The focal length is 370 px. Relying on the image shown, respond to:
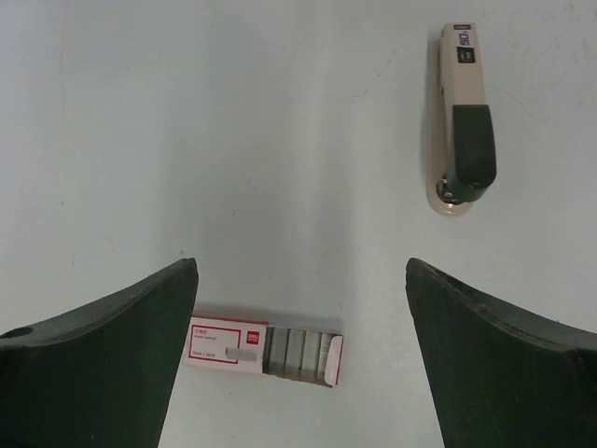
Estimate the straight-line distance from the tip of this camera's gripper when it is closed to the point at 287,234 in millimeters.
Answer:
158

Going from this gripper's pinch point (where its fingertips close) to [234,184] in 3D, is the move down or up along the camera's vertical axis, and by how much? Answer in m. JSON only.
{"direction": "up", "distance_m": 0.054}

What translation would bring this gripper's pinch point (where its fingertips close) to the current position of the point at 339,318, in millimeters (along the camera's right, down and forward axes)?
(30, 57, 143)

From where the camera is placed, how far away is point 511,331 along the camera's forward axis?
0.076m

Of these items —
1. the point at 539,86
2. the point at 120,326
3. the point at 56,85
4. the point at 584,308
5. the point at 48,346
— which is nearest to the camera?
the point at 48,346

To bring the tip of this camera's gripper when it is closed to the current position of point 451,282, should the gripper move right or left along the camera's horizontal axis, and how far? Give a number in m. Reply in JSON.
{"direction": "right", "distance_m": 0.048}

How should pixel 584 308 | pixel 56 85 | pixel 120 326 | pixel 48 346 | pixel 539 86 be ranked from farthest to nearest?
1. pixel 56 85
2. pixel 539 86
3. pixel 584 308
4. pixel 120 326
5. pixel 48 346

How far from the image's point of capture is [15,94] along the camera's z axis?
36.3 centimetres

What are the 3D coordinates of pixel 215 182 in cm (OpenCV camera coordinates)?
(-7.7, -3.9, 32.2)

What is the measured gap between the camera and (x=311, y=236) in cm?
30.5

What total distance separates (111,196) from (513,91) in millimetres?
362

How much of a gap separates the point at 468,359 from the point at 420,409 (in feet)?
0.710

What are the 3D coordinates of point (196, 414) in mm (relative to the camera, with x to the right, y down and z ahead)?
(-87, 154, 296)

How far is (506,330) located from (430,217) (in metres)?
0.228

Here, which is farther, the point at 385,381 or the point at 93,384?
the point at 385,381

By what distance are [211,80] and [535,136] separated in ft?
0.933

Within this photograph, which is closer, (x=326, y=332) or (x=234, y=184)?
(x=326, y=332)

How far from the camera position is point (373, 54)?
320 millimetres

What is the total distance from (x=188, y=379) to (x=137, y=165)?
0.637 ft

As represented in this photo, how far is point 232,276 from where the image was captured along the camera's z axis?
30.8cm

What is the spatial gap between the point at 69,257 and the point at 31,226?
0.170 ft

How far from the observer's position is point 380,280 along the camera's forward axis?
0.293m

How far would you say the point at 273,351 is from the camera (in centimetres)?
28.9

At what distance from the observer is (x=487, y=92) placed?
303 mm

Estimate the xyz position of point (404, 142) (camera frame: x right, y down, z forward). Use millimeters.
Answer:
(85, -71, 306)

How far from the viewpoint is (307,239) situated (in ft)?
0.999

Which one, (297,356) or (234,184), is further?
(234,184)
